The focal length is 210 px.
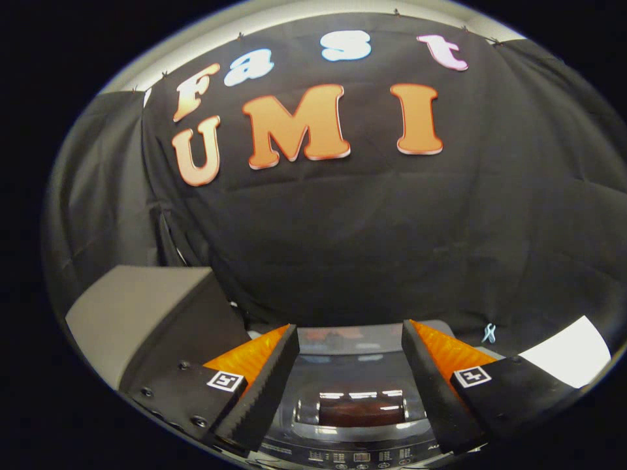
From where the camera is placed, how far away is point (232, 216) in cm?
84.8

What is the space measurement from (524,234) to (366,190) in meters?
0.758

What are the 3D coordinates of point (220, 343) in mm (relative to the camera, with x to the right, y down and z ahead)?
(-169, 206, 286)

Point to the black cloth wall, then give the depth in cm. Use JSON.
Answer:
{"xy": [383, 248], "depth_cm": 75.4}

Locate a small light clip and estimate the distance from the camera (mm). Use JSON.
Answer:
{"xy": [489, 333], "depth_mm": 708}

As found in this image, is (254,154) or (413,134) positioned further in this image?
(254,154)

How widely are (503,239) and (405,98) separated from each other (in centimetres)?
75.0

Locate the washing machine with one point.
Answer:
[354, 391]

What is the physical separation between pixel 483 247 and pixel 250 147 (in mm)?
1028

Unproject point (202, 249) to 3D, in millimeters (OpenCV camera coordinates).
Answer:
(-606, 81, 1018)

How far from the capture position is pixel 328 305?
0.938 metres

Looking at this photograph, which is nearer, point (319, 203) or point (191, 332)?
point (191, 332)

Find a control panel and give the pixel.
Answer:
[357,455]

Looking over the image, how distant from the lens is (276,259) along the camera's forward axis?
89.3 cm

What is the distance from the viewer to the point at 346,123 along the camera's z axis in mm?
610

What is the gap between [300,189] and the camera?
0.738 m

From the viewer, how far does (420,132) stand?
56.3cm

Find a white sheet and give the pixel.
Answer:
[569, 359]

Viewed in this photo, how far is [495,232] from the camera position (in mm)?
610

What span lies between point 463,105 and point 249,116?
2.640ft

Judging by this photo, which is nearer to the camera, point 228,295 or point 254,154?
point 254,154

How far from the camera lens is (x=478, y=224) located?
24.59 inches
